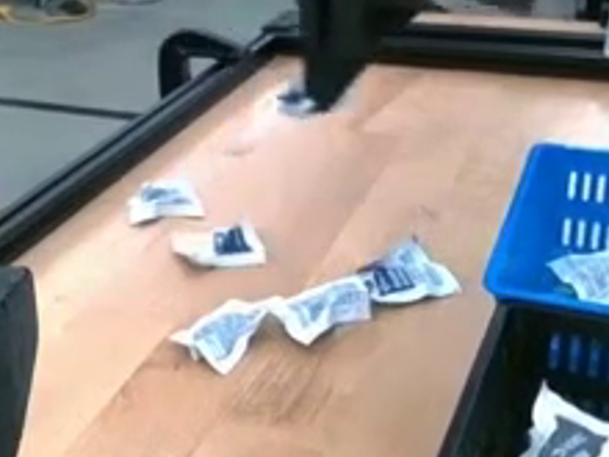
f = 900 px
Between the surface at column 1, row 15 and the surface at column 101, row 78, the lens is nearest to the surface at column 101, row 78.
Between the surface at column 402, row 90 and the surface at column 17, row 261, the lens is nearest to the surface at column 17, row 261.
Between the surface at column 233, row 12 and the surface at column 92, row 286, the lens is nearest to the surface at column 92, row 286.
The surface at column 112, row 289 has a depth from the camera of 0.474 m.
